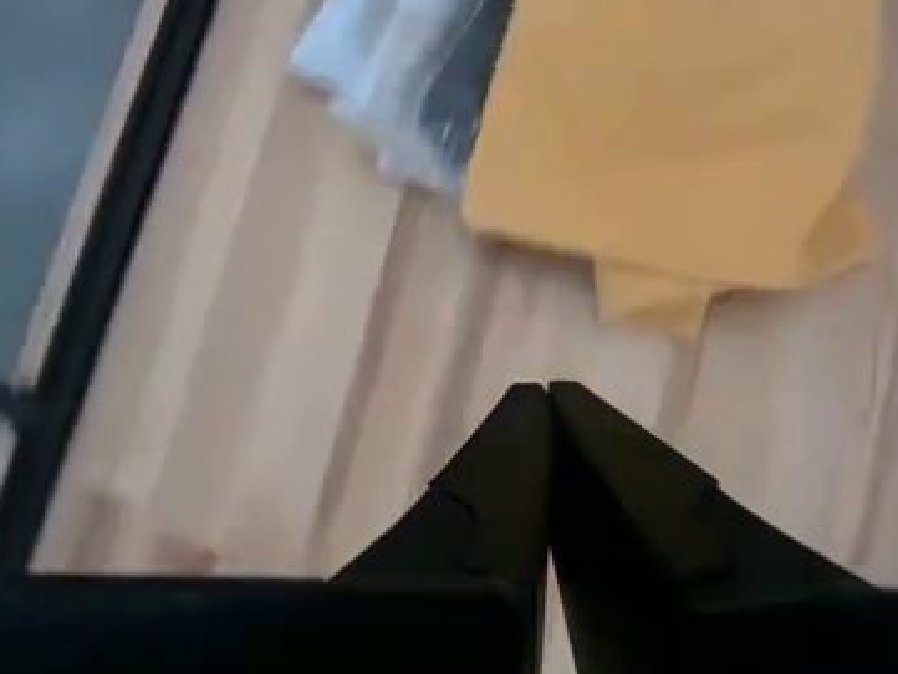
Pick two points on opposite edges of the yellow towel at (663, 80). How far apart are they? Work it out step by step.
Physical size ≈ 18.0 cm
Edges: (496, 76), (872, 85)
Apparent size = √((872 − 496)² + (85 − 76)²) = 376 px
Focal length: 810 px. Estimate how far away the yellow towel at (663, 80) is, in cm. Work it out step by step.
Distance from the camera = focal length × physical size ÷ apparent size = 810 × 18.0 ÷ 376 = 38.8 cm
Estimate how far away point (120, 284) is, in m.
0.451
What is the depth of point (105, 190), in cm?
45.3
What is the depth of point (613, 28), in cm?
37.8
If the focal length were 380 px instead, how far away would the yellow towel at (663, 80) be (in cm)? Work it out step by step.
Distance from the camera = focal length × physical size ÷ apparent size = 380 × 18.0 ÷ 376 = 18.2 cm
